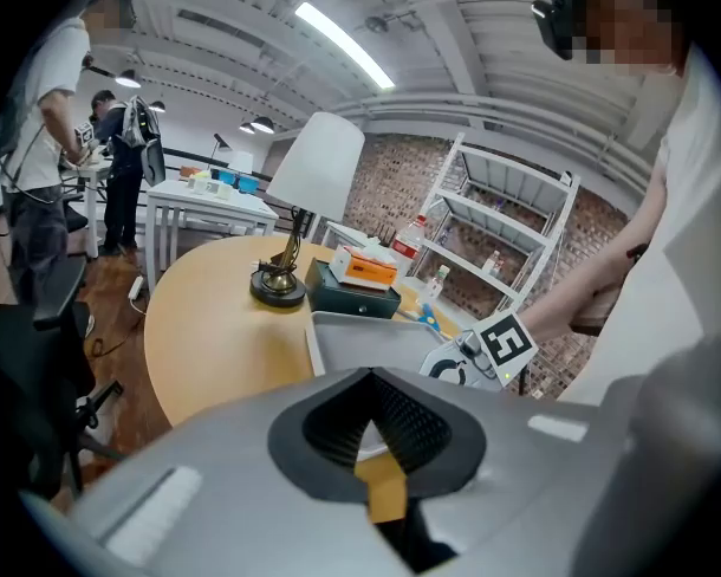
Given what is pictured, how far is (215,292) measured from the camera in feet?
1.02

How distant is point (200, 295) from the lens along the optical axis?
0.930ft

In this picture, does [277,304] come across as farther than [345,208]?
No

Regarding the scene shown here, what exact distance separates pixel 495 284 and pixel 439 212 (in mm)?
1130

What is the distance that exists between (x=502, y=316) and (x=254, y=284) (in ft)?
1.49

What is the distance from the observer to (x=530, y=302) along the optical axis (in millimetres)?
1287

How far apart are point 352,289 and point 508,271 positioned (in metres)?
1.75

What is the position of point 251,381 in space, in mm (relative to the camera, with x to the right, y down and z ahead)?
(-151, 129, 211)

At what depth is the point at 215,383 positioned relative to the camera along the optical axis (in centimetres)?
18.0

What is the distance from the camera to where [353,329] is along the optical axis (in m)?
0.40

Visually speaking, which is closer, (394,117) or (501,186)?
(501,186)

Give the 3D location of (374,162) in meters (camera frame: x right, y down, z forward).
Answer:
(0.203, -1.965, 2.412)

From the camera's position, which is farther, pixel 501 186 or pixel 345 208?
pixel 345 208

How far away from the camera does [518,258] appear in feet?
4.40

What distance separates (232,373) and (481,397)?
28.0 cm

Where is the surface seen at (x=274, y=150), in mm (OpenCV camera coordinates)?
(-2446, -3853, 3970)

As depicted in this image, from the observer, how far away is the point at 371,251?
1.493 ft

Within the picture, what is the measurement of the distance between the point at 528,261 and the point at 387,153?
2361 mm

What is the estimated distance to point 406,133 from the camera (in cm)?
201.6

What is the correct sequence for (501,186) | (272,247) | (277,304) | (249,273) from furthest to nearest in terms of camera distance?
(501,186)
(272,247)
(249,273)
(277,304)

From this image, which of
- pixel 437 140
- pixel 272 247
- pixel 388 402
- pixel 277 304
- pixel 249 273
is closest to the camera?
pixel 388 402

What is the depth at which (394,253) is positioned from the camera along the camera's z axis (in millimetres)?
652

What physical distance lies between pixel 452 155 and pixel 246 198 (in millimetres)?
1653
